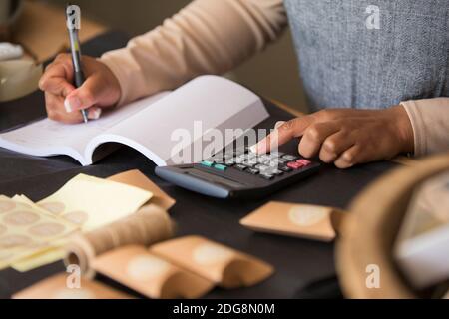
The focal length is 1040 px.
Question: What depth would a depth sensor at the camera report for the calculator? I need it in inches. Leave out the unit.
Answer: 39.3

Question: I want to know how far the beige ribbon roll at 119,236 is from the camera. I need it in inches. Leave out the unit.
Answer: 33.9

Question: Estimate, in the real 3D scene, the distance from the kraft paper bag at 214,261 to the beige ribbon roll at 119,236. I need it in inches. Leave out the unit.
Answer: 3.4

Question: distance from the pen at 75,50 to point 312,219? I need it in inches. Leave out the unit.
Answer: 15.9

